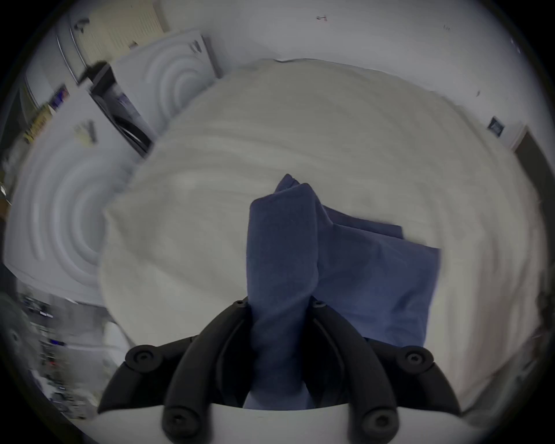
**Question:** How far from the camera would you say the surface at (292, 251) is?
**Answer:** 97 millimetres.

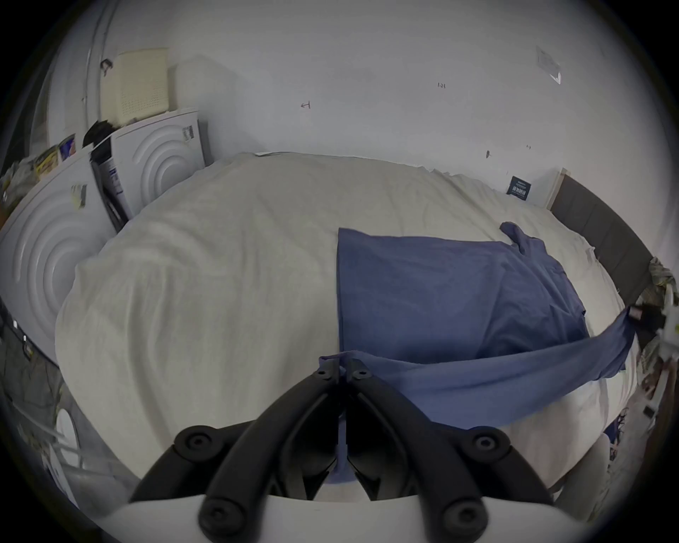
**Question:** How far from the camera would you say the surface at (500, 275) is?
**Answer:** 305 millimetres.

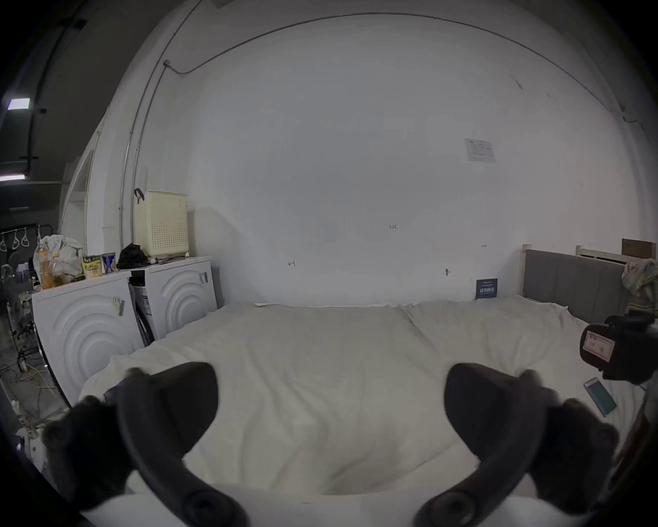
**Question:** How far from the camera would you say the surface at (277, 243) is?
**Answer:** 1300 millimetres.

